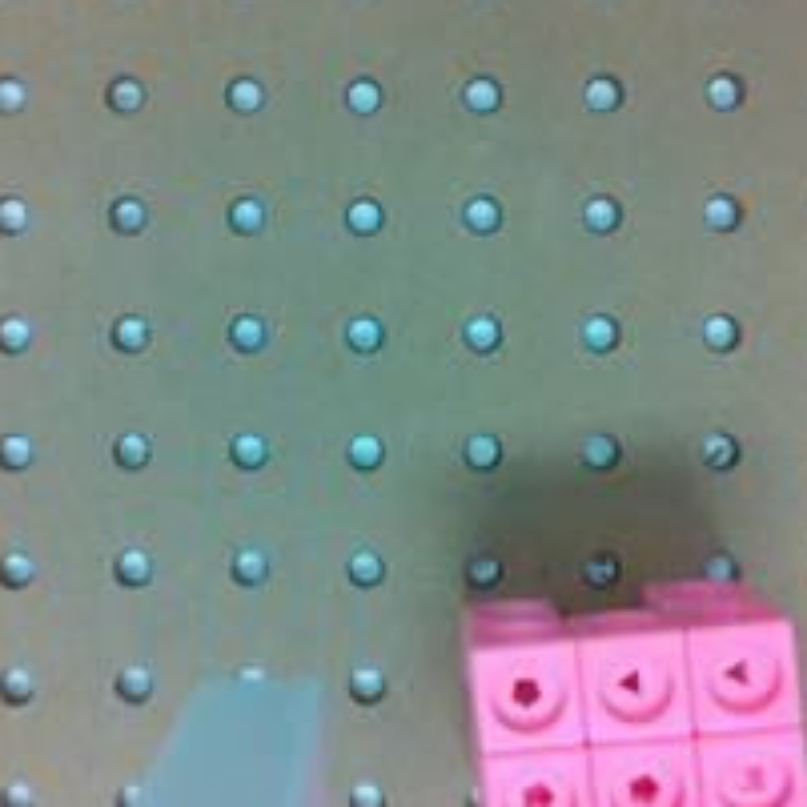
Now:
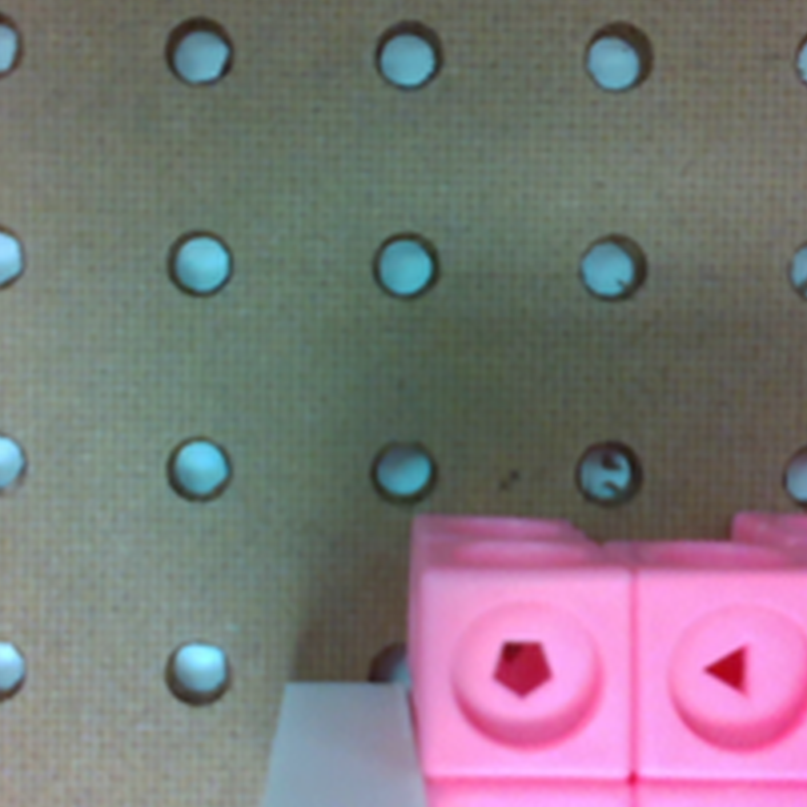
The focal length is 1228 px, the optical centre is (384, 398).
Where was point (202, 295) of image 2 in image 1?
[366, 470]
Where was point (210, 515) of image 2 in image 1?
[372, 596]
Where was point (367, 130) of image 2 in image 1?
[459, 376]
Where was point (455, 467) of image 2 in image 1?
[513, 567]
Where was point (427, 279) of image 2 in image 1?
[494, 458]
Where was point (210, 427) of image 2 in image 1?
[372, 545]
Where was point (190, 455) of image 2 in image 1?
[360, 560]
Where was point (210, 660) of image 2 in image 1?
[373, 678]
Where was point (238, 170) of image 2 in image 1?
[387, 400]
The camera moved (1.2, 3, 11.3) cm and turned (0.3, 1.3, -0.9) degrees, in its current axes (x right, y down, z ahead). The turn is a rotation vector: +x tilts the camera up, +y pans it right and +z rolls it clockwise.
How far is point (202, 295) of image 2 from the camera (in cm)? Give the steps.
In image 1: (366, 470)
Lens distortion: small
With the camera's turn undone = (366, 470) rotated by (-0.3, -1.3, 0.9) degrees = (337, 476)
Shift in y = 476 − 295 = 181 px
Pixels from centre = 476 − 398 = 78 px
Depth = (focal length × move down − pixels from centre × move ahead) / shift = (1228 × 3 − 78 × 11.3) / 181 = (3684 − 881.4) / 181 = 2802.6 / 181 = 15.5 cm
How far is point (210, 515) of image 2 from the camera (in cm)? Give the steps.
In image 1: (372, 596)
Lens distortion: small
With the camera's turn undone = (372, 596) rotated by (-0.3, -1.3, 0.9) degrees = (341, 602)
Shift in x = 341 − 210 = 131 px
Pixels from centre = 341 − 384 = -43 px
Depth = (focal length × move right − pixels from centre × move ahead) / shift = (1228 × 1.2 − (-43) × 11.3) / 131 = (1473.6 − (-485.9)) / 131 = 1959.5 / 131 = 15.0 cm
